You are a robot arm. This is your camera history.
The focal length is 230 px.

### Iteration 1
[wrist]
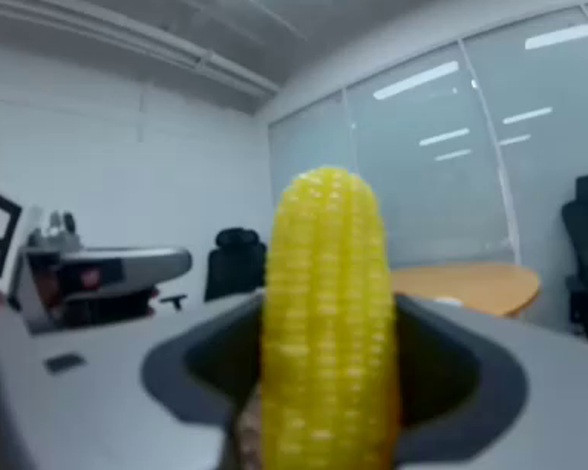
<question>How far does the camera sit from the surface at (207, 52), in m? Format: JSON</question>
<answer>{"result_m": 1.67}</answer>

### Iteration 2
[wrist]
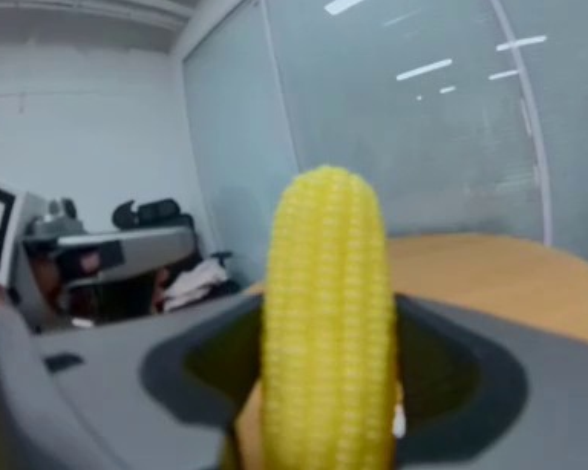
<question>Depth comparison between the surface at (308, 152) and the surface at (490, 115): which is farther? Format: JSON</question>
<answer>{"result": "surface at (308, 152)"}</answer>
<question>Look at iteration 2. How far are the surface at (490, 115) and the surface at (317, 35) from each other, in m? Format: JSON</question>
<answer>{"result_m": 0.89}</answer>
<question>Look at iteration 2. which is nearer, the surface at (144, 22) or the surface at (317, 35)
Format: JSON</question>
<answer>{"result": "surface at (317, 35)"}</answer>
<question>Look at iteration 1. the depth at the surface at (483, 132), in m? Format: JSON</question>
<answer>{"result_m": 1.14}</answer>
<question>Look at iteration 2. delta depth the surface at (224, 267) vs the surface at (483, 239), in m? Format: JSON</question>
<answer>{"result_m": 1.18}</answer>
